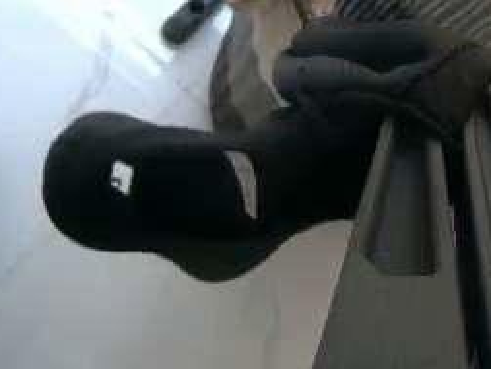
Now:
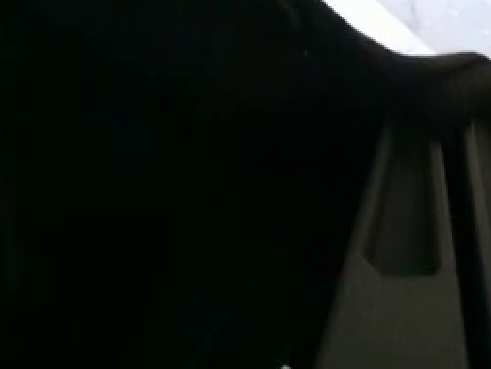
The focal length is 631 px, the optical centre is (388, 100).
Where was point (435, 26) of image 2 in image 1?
out of view
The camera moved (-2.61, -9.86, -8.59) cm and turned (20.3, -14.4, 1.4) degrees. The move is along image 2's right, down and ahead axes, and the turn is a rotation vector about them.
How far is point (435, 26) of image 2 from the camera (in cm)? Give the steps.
Match in image 1: out of view, so can't triangulate
Depth by eye ≈ 142.2 cm
